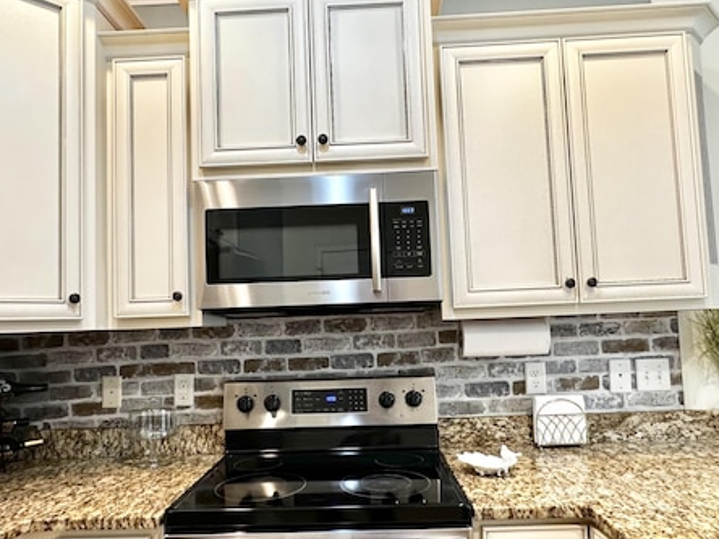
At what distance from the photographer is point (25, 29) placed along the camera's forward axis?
164 cm

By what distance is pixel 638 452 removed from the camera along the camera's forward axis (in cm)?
185

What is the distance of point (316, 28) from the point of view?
180cm

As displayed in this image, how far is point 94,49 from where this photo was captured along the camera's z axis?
178 centimetres

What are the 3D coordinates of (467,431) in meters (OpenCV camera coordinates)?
(0.39, 0.59, 1.99)

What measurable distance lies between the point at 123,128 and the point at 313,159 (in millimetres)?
637

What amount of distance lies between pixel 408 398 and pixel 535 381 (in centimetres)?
48

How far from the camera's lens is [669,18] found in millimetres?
1853

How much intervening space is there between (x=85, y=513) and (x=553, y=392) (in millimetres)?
1568

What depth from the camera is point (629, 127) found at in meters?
1.82

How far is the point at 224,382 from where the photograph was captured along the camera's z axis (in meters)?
2.05

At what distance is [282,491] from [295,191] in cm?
90

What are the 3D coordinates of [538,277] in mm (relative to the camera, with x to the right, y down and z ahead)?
(570, 28, 1778)

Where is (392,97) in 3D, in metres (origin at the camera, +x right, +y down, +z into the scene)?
(0.10, -0.54, 1.78)

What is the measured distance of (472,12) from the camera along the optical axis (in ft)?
7.26

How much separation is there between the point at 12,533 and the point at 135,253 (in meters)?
0.86

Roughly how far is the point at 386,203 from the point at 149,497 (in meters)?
1.09

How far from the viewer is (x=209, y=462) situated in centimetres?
187
